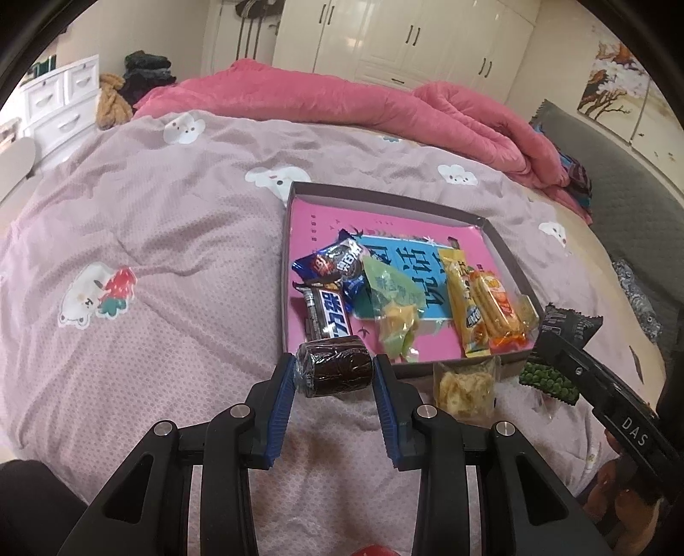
distance camera the shallow grey box at (500, 246)
(Unit: millimetres) Digits only.
=> 332
Given the blue-and-black wrapper at (331, 265) and pixel (322, 344), return the one closer to the camera.
=> pixel (322, 344)
Point to a bed, then give the depth in millimetres.
=> (170, 239), 231 mm
